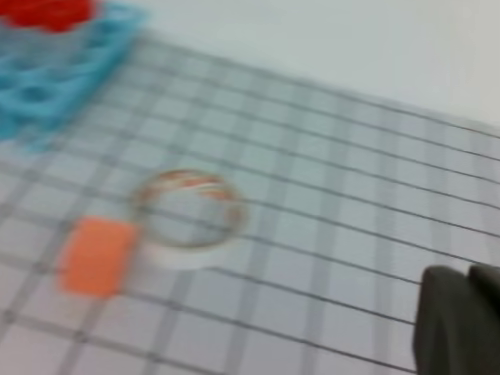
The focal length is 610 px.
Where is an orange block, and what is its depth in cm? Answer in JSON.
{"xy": [96, 255], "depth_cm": 38.7}
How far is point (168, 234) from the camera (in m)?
0.46
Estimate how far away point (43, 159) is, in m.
0.50
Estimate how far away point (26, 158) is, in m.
0.50
